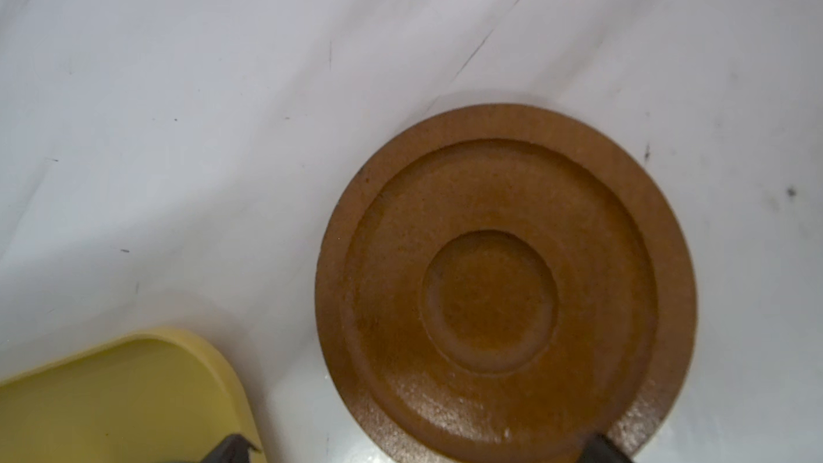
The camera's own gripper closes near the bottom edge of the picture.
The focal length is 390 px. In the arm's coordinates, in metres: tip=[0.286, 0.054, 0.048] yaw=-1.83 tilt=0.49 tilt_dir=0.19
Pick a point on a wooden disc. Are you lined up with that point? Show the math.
Wooden disc: pixel (509, 303)
Going straight down, the gripper lands at: (427, 404)
Offset right in the image: about 0.025 m
Offset up in the image: about 0.030 m
Image right, in the arm's axes = (cos(yaw), sin(yaw)) = (cos(-1.83), sin(-1.83)) = (-0.256, -0.967)
Image up, in the arm's axes = (-sin(yaw), cos(yaw)) = (0.967, -0.256)
Move = offset right * image right + offset up * image up = 0.025 * (-0.256, -0.967) + 0.030 * (0.967, -0.256) = (0.023, -0.032) m
New position = tip + move = (0.286, 0.054) + (0.023, -0.032) = (0.309, 0.022) m
Distance to move = sqrt(0.023^2 + (-0.032)^2) = 0.039 m
Lined up (within 0.02 m)? 0.039 >= 0.02, so no
